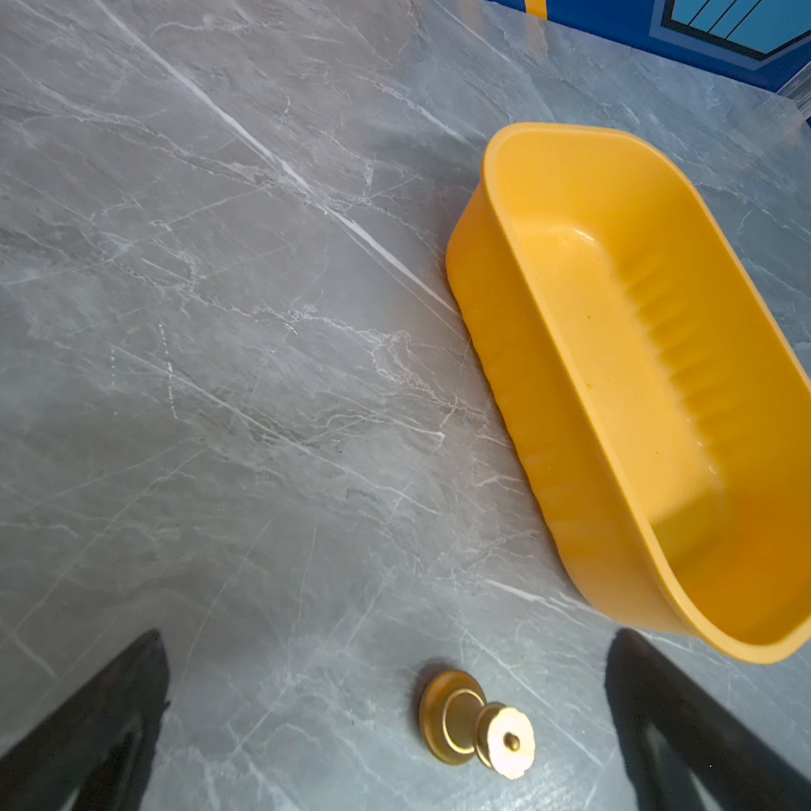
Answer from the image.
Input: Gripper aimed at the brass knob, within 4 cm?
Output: no
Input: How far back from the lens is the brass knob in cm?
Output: approx. 14.3 cm
